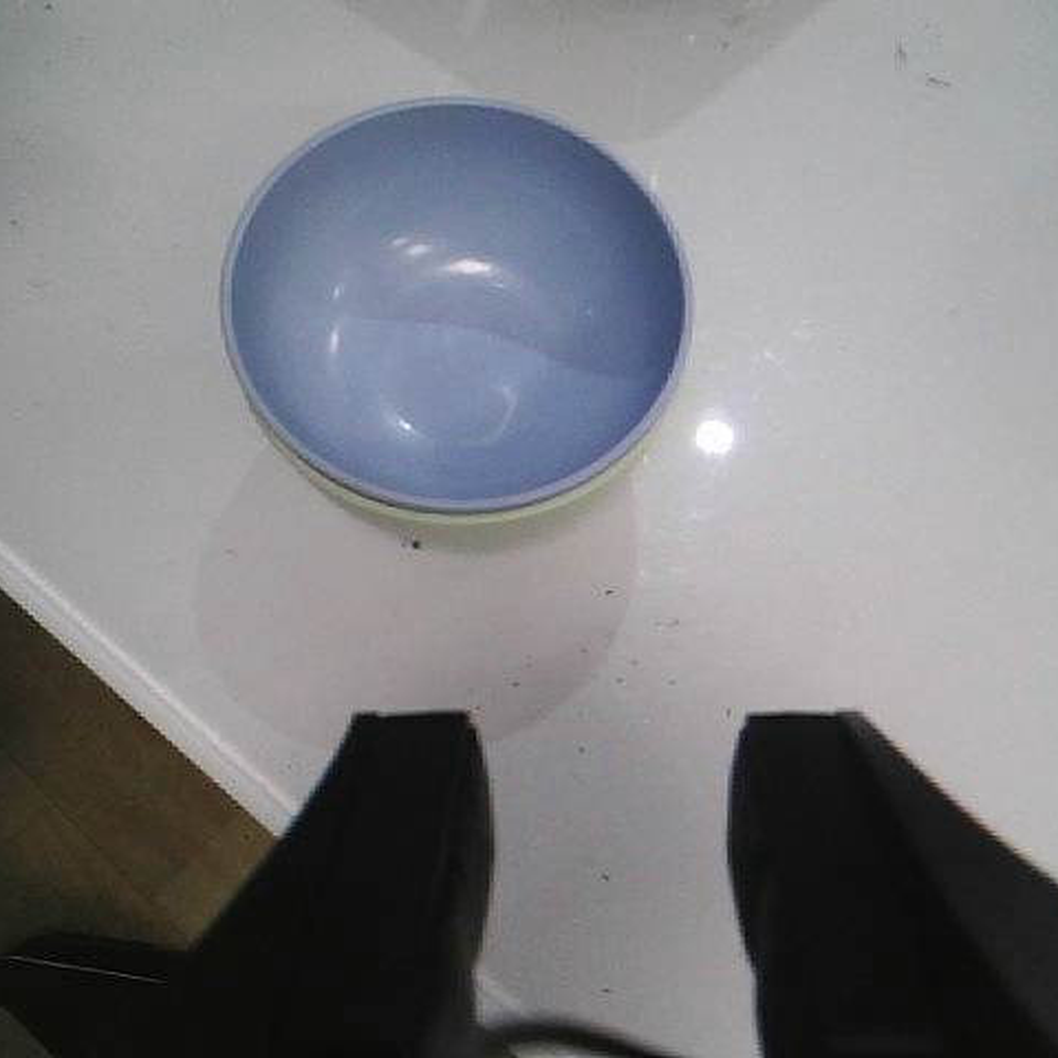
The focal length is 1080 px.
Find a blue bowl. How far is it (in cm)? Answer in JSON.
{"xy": [455, 287], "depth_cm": 37.1}
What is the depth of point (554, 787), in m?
0.32
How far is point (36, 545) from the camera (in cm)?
35.2
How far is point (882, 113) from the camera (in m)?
0.46
